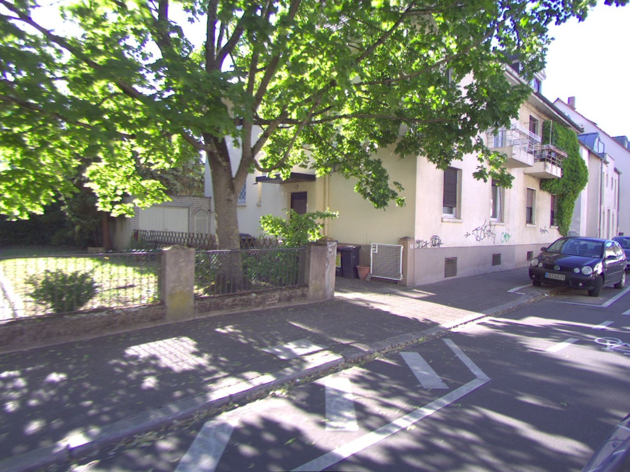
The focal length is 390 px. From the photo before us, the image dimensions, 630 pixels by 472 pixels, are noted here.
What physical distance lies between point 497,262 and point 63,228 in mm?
17839

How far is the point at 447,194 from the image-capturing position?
1190cm

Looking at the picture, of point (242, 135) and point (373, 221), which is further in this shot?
point (373, 221)

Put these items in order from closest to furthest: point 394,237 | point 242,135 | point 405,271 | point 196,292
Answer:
point 242,135 < point 196,292 < point 405,271 < point 394,237

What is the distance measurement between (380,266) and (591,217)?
23559 millimetres

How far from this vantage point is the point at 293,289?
7365 millimetres

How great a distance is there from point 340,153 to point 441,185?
322 cm

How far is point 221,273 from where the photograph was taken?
21.9ft

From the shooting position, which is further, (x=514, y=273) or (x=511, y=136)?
(x=511, y=136)

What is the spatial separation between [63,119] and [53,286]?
2036 millimetres

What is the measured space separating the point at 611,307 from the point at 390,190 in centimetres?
523

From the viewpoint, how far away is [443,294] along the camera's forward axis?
9.37m

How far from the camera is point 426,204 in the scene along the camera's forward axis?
35.2 feet

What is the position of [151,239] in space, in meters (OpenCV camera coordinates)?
(-5.97, 0.13, 14.26)

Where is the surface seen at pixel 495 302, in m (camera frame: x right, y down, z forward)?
(3.99, 1.42, 8.64)

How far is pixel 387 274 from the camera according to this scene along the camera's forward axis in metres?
10.8

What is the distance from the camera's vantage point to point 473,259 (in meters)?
12.9

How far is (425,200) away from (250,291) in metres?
6.08

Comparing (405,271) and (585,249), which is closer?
(405,271)

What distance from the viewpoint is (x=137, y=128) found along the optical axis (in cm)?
480

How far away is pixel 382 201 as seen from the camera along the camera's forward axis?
36.7 feet

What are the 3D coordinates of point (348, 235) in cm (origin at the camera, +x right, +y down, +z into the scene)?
(103, -1, 1217)

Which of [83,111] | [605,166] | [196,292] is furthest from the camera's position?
[605,166]
